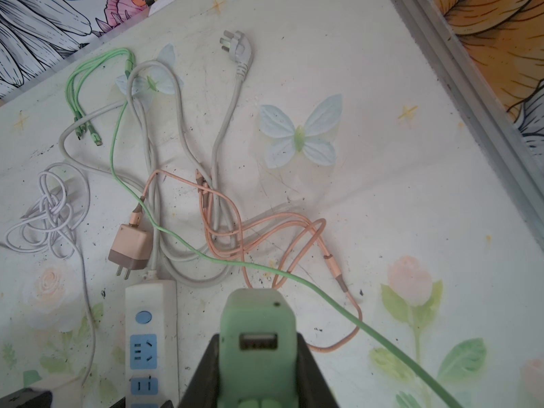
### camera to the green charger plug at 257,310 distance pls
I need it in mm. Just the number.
75

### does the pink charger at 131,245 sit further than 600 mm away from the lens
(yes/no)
no

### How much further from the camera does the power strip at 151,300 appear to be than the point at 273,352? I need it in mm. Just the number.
176

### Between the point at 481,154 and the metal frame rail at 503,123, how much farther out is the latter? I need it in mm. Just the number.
46

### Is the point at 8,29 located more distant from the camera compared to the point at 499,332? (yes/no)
yes

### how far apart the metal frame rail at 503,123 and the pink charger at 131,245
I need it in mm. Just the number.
478

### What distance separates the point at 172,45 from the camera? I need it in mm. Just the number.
351

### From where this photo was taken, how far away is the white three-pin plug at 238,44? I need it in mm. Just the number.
305

